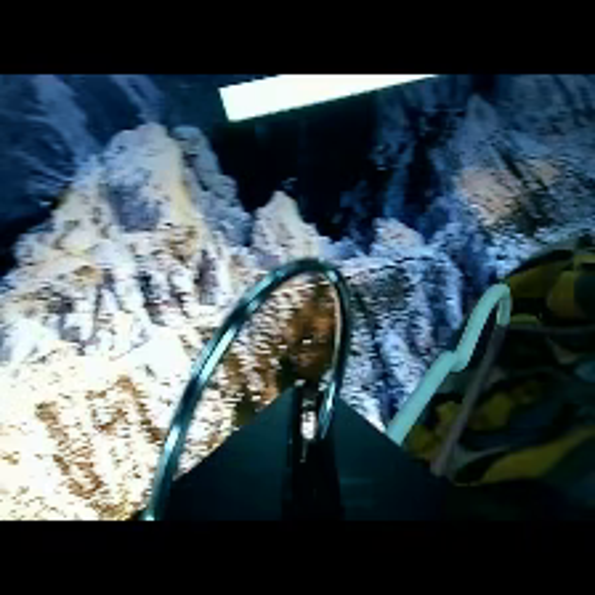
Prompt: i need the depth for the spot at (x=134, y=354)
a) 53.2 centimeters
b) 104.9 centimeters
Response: a

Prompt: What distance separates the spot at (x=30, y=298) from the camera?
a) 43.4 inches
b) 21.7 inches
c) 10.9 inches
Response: b

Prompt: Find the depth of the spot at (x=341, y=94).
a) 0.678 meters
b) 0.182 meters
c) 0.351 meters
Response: a

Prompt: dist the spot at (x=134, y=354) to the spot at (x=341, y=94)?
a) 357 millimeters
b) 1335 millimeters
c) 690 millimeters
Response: a

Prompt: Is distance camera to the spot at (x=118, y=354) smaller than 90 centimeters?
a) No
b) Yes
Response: b

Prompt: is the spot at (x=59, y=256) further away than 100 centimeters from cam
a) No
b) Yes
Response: a

